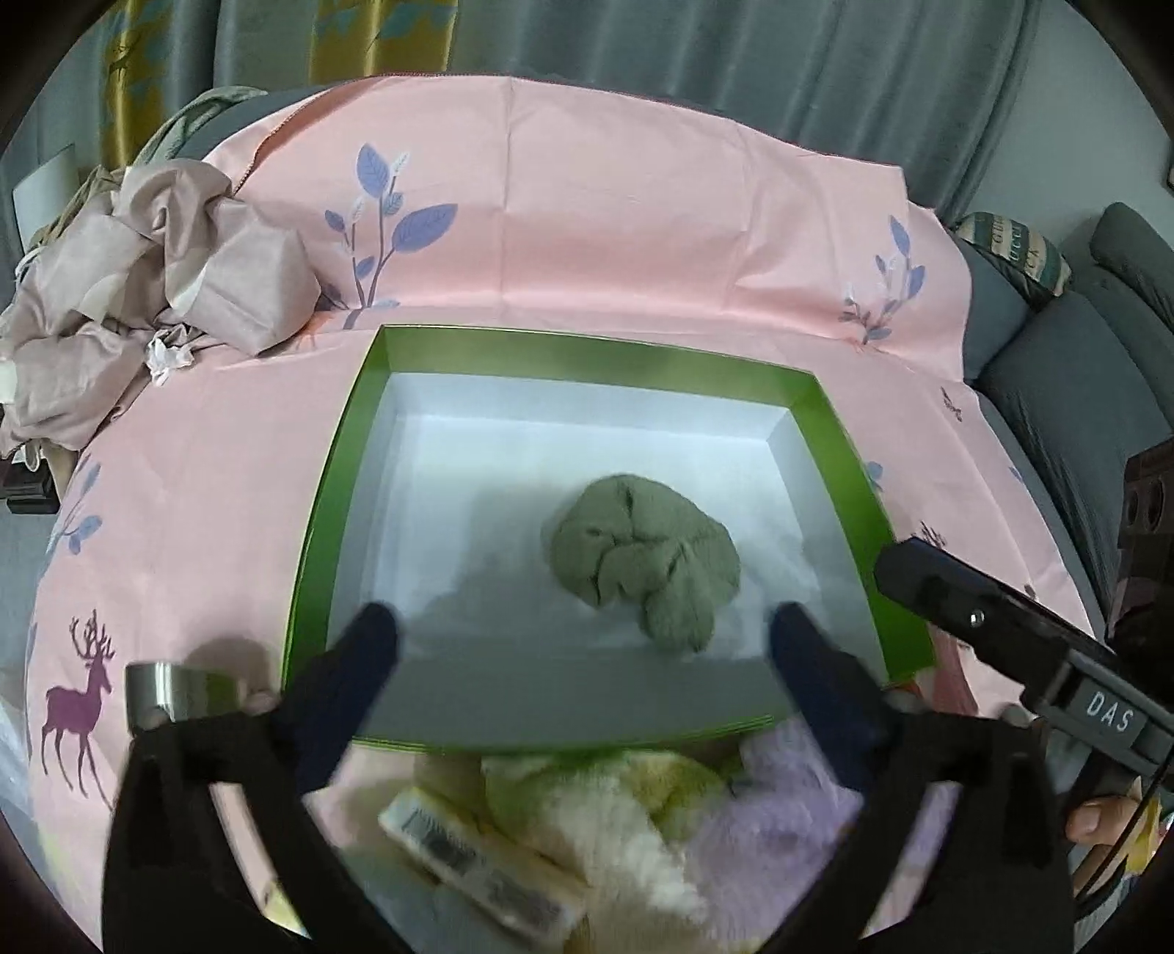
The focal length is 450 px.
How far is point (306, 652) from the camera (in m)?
0.128
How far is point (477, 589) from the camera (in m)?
0.214
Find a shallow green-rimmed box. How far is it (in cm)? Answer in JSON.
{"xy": [335, 470], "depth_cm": 16.6}
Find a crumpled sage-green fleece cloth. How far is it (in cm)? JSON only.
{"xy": [645, 561], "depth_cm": 20.8}
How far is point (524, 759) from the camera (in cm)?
15.1
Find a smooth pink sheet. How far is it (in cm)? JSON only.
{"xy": [624, 219], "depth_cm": 36.7}
